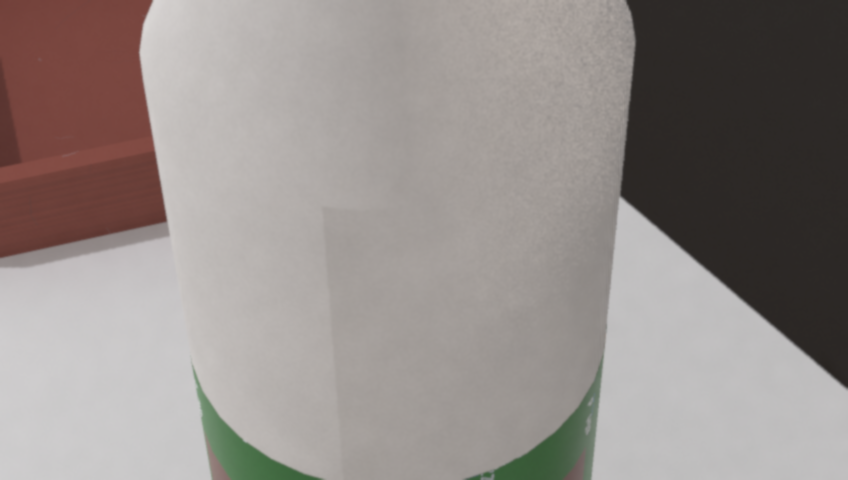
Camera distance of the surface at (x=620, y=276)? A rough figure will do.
Estimated at 580 mm.
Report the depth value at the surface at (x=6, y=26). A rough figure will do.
About 669 mm.
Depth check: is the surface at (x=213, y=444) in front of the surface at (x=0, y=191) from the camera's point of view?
yep
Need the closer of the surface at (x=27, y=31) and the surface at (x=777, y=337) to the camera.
The surface at (x=777, y=337) is in front.
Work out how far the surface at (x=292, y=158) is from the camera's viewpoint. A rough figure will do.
The surface at (x=292, y=158) sits about 278 mm away.
